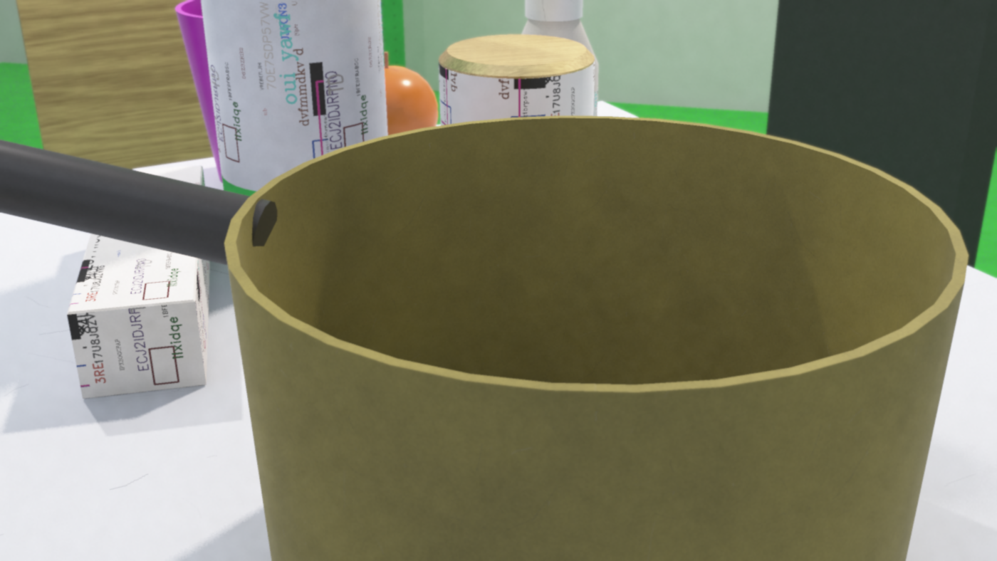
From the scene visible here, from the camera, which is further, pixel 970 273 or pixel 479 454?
pixel 970 273

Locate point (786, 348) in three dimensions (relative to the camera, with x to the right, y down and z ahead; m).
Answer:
(0.102, 0.024, 0.393)

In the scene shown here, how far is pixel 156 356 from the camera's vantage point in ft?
1.465

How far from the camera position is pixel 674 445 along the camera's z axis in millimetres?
228

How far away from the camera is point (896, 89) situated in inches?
76.05

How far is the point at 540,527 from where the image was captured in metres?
0.238

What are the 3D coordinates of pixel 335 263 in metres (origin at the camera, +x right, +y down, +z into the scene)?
(-0.055, -0.006, 0.375)

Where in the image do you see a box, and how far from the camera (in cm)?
[140,314], 43.8 cm

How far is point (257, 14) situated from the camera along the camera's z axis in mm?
516

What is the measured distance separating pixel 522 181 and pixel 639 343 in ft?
0.261

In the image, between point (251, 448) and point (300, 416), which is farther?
point (251, 448)

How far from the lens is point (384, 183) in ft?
1.261

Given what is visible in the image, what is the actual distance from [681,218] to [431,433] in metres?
0.196

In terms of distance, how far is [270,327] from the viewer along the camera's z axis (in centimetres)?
25.9

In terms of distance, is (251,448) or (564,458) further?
(251,448)

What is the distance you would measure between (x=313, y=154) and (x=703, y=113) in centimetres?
341.8

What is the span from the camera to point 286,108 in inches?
21.00

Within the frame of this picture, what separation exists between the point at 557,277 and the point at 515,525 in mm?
194
